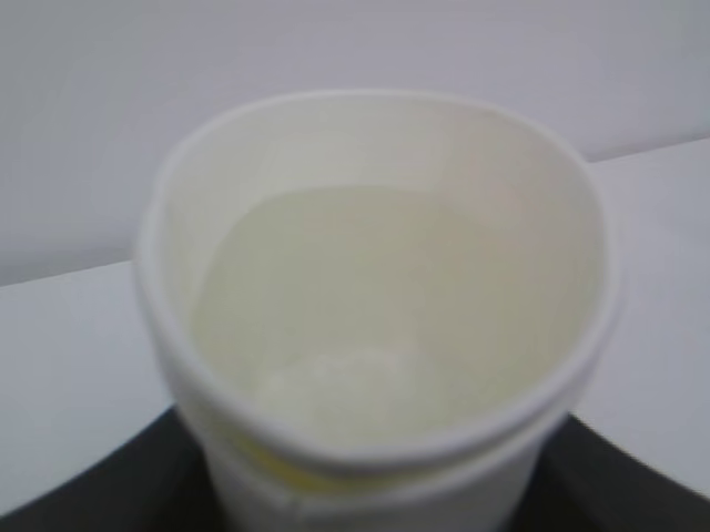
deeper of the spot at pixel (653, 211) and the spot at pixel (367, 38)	the spot at pixel (653, 211)
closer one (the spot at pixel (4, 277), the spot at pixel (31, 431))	the spot at pixel (31, 431)
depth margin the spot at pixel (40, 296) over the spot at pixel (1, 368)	1.8 inches
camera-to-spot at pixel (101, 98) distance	12.1 inches
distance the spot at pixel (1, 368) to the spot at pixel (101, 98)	5.9 inches
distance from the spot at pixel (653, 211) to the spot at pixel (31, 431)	18.1 inches
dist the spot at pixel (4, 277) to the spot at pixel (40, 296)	1.9 inches
